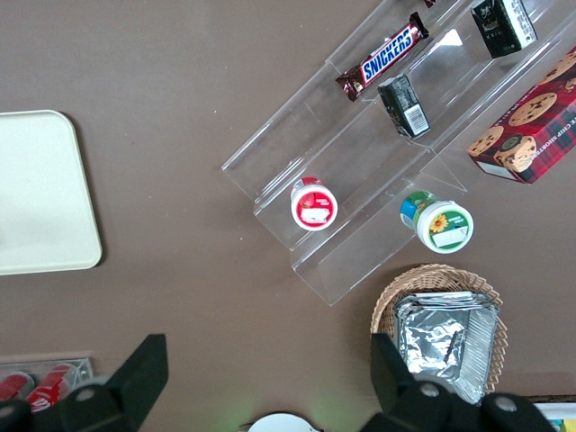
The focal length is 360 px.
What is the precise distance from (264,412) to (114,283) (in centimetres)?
37.1

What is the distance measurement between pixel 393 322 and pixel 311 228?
30.3cm

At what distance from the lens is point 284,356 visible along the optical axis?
657mm

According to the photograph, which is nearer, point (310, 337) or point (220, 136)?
point (220, 136)

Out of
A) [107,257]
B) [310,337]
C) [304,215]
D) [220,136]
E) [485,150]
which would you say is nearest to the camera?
[304,215]

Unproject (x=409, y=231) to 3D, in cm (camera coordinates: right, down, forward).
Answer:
(16.9, 2.7, 51.9)

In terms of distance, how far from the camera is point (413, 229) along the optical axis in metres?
0.414

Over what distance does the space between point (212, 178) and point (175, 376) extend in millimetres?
390

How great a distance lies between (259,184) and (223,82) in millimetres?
161

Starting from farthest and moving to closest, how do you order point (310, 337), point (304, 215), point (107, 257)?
point (310, 337) → point (107, 257) → point (304, 215)

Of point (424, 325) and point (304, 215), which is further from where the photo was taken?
point (424, 325)

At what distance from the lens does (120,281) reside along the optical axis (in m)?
0.606

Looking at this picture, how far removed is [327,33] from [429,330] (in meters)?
0.488

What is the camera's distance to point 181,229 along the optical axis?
1.912 feet

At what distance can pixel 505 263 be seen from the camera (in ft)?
2.049

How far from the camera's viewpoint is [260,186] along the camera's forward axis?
22.32 inches

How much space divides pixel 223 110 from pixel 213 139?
4.6 cm

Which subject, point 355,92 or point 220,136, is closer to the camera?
point 355,92

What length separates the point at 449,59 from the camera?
1.714 feet

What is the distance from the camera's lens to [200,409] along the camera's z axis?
2.236 feet

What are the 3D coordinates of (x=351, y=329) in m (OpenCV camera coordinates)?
(0.105, 0.211, 0.648)

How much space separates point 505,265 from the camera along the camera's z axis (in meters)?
0.626

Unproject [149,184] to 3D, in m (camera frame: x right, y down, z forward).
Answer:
(-0.225, -0.045, 0.561)
